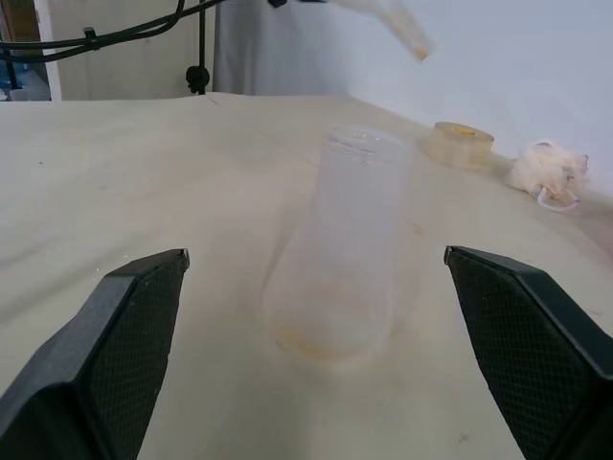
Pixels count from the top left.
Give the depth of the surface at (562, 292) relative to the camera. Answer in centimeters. 7.0 cm
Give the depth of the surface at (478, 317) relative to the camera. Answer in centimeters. 8.7 cm
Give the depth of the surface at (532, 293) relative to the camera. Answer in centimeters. 7.0 cm
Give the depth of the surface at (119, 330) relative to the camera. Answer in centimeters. 6.4 cm
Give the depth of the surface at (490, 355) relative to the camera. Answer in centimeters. 8.1 cm
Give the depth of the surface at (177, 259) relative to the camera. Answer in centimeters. 9.8 cm
